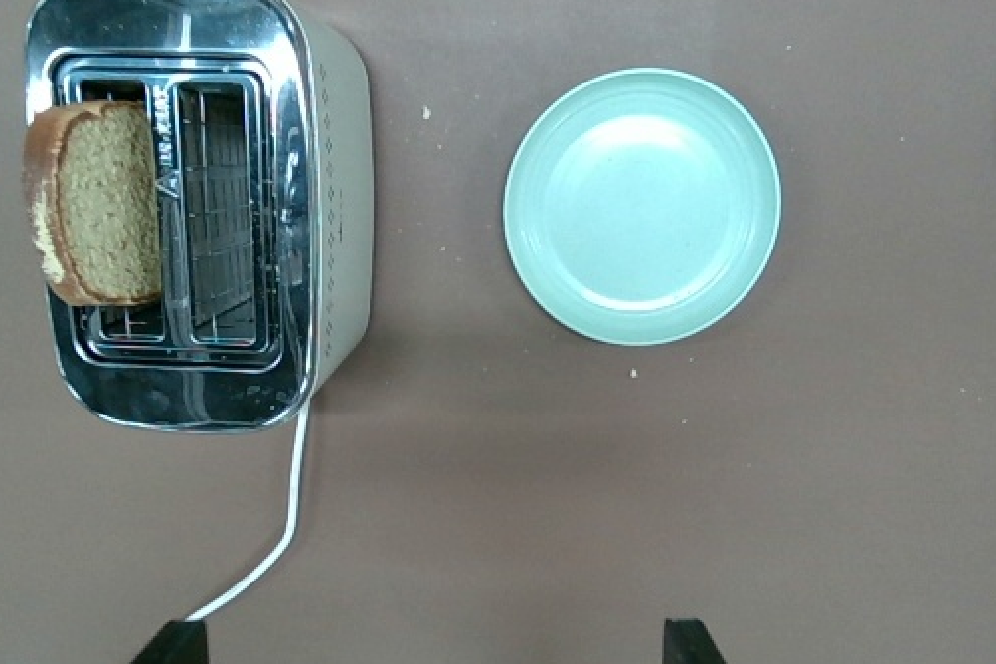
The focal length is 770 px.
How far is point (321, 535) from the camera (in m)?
0.655
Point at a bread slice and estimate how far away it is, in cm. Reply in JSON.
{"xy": [90, 158], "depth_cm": 38.1}
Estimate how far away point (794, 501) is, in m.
0.631
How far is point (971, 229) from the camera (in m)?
0.573
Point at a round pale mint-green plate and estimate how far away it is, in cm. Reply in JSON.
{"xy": [643, 201], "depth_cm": 57.1}
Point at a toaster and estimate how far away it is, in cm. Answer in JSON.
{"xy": [253, 92], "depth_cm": 39.3}
